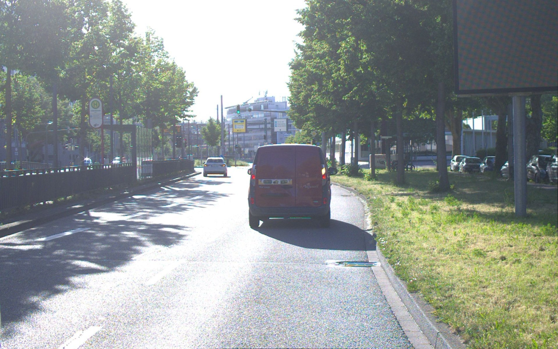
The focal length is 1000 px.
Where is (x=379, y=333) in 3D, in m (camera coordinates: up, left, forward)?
(-1.48, -0.94, 9.13)

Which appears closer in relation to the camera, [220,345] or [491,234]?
[220,345]

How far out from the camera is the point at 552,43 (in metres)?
18.7

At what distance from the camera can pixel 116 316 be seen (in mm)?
9809

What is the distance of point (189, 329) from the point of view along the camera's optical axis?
910 cm

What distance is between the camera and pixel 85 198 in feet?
97.5

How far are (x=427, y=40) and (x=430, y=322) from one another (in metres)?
26.3

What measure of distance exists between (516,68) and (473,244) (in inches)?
207

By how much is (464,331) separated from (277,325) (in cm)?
192

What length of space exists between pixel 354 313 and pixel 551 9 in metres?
10.5

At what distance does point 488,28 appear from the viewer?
18.9 m

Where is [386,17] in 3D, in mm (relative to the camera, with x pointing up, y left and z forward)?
(5058, -3629, 33132)

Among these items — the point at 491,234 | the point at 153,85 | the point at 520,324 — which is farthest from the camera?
the point at 153,85

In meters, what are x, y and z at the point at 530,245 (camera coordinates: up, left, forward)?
(-1.08, -3.70, 14.55)

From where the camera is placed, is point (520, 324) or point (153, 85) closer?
point (520, 324)

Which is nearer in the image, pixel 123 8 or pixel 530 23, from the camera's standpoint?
pixel 530 23

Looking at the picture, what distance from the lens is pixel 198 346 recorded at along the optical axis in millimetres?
8252

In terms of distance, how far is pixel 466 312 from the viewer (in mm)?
9081

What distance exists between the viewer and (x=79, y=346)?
818 centimetres

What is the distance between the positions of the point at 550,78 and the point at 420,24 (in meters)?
15.5

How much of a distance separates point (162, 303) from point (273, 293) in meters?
1.52

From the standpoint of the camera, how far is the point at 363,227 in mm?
22061

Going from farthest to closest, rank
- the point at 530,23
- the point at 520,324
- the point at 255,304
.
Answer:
1. the point at 530,23
2. the point at 255,304
3. the point at 520,324
